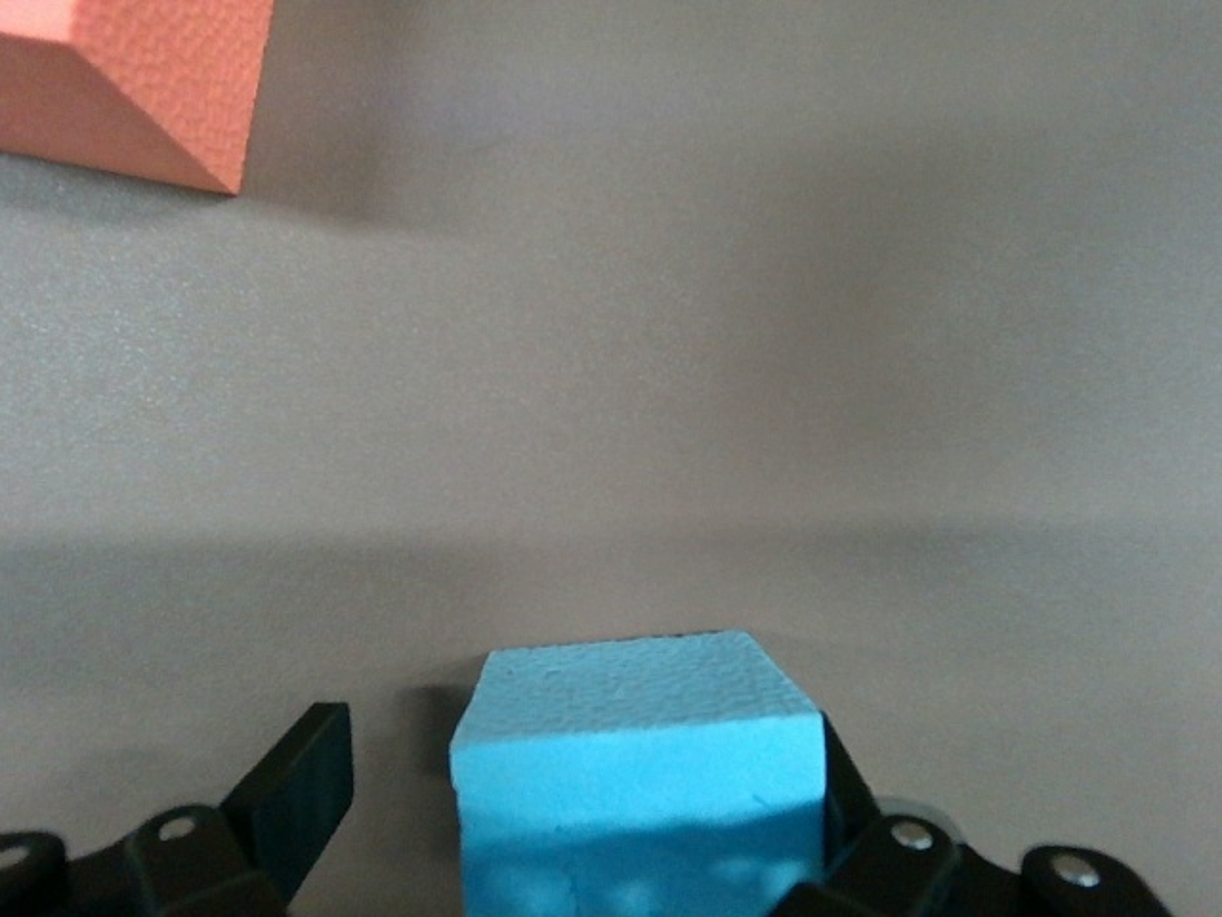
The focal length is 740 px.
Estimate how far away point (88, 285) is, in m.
0.15
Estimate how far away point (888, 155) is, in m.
0.18
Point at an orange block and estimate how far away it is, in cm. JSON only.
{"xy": [134, 86], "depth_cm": 11.6}
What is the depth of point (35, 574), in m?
0.15
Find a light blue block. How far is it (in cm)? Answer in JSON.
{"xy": [642, 778], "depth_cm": 11.4}
